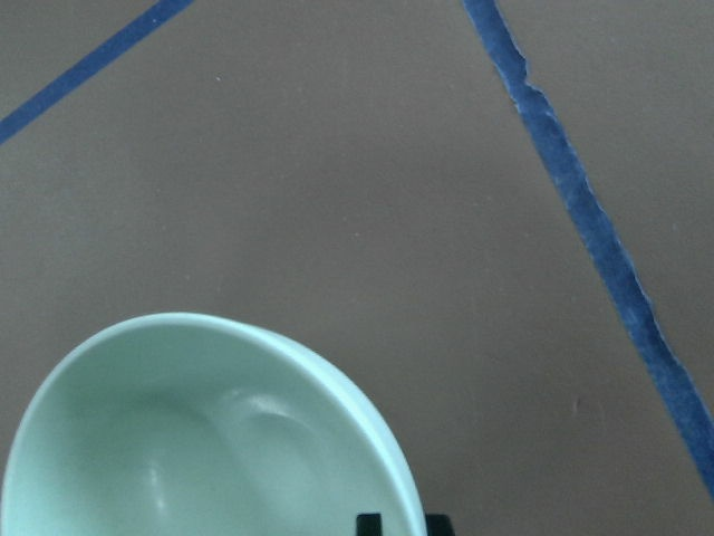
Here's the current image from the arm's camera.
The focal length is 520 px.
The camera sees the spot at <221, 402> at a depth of 18 centimeters.
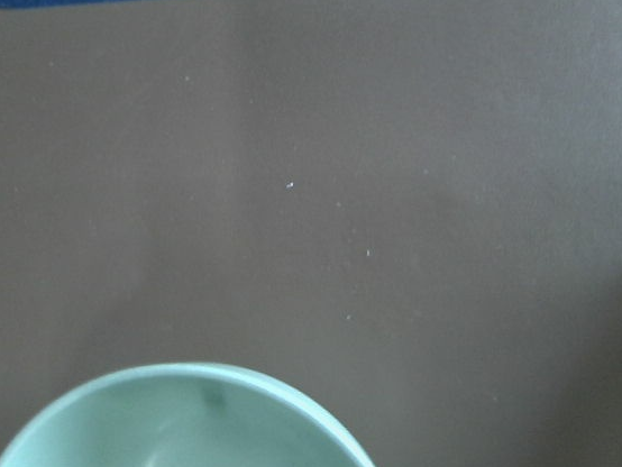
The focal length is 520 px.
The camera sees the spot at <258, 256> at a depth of 20 centimeters.
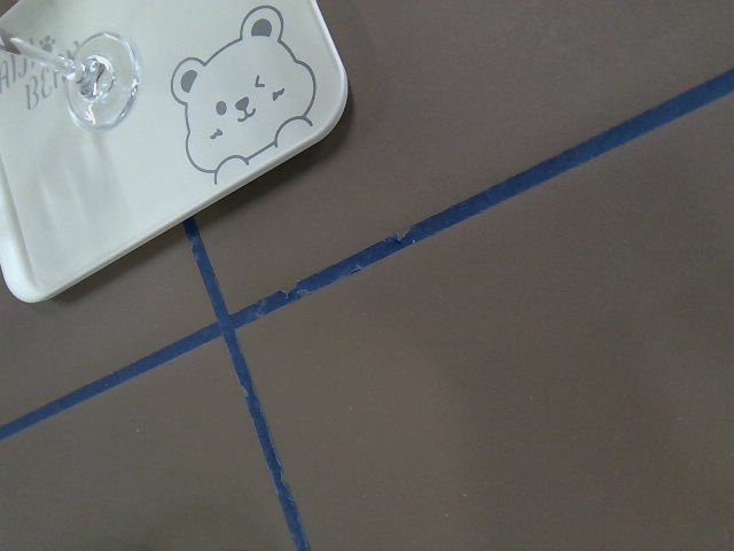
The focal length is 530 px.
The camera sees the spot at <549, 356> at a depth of 28 centimeters.
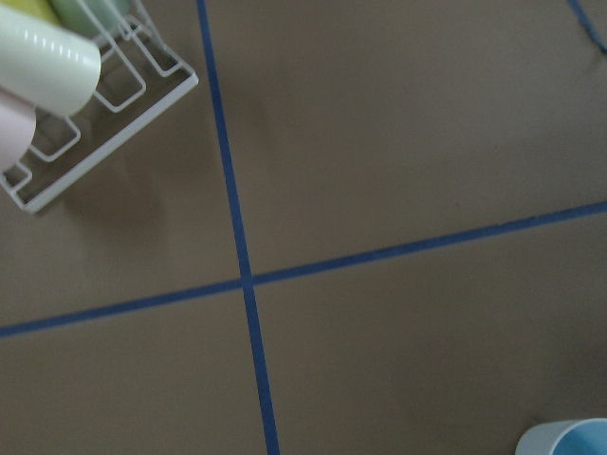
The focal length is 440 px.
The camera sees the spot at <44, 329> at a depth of 41 centimeters.
